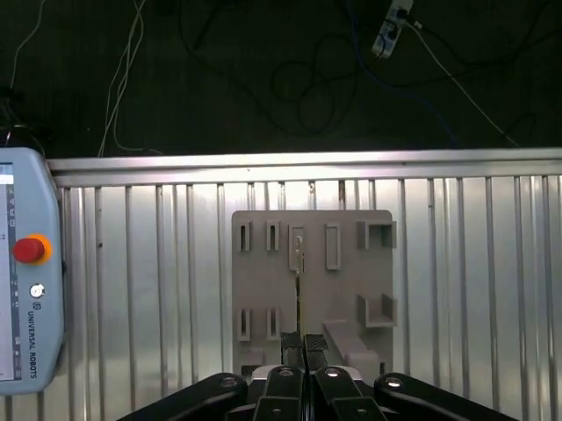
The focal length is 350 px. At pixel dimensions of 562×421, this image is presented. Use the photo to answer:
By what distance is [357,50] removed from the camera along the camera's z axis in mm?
1290

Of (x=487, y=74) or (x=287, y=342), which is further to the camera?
(x=487, y=74)

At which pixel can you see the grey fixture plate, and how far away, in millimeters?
(263,297), 445 millimeters

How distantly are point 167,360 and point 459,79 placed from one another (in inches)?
54.08

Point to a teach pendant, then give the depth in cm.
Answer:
(17,290), 41.2 cm

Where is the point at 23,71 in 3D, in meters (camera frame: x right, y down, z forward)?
(-0.942, -0.531, 1.264)

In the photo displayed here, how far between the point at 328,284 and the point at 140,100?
1.122 m

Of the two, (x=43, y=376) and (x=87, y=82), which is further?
(x=87, y=82)

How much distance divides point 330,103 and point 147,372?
1098mm

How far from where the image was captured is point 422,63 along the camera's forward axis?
129.4 cm

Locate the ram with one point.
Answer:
(298, 290)

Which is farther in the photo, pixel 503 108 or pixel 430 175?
pixel 503 108

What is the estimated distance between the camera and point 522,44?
4.281 ft

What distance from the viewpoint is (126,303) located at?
17.67 inches

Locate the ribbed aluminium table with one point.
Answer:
[457, 290]

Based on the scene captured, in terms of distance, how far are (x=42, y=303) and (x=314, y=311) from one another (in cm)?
33.1

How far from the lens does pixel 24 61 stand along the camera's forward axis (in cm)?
126.6

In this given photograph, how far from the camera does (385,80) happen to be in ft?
4.229

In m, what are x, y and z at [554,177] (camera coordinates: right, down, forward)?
(0.375, -0.052, 0.468)

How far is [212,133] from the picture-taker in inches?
49.85

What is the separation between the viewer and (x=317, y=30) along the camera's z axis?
1.288 metres
